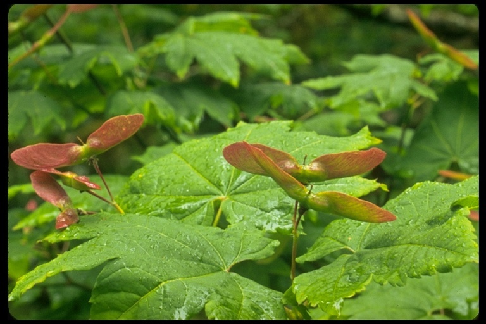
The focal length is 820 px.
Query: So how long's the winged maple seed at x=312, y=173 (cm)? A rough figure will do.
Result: It comes to about 6 cm.
